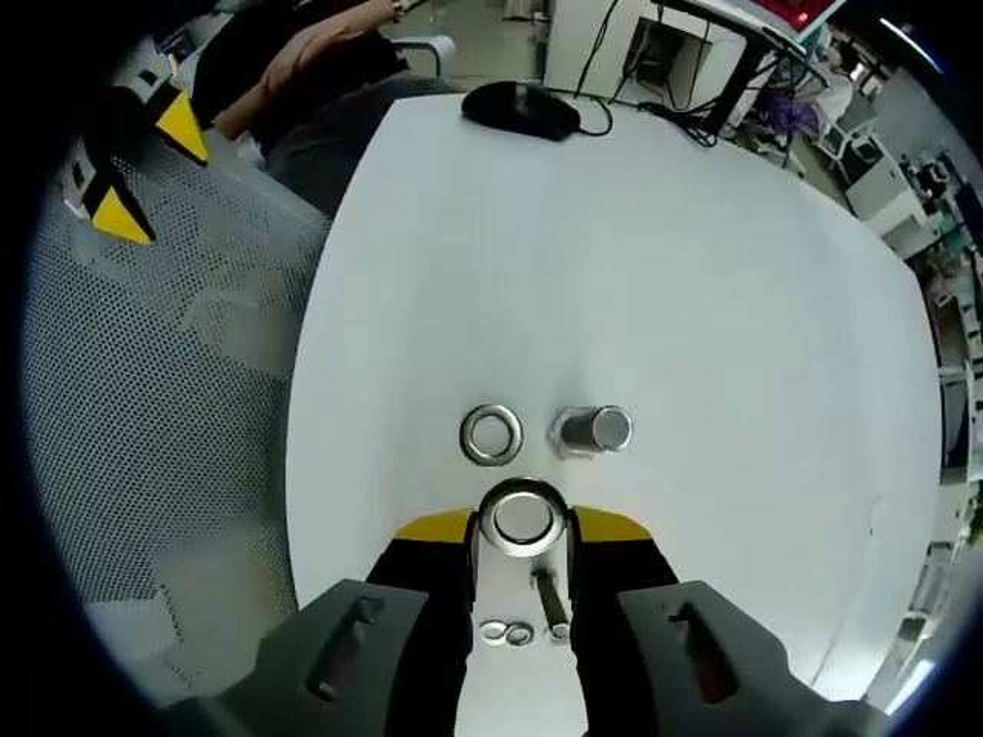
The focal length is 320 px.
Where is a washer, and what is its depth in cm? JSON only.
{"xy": [489, 410], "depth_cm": 19.0}
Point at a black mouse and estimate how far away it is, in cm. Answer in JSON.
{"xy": [507, 106], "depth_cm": 22.3}
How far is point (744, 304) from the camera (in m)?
0.21
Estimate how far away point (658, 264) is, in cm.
21.8
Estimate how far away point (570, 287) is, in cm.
21.0
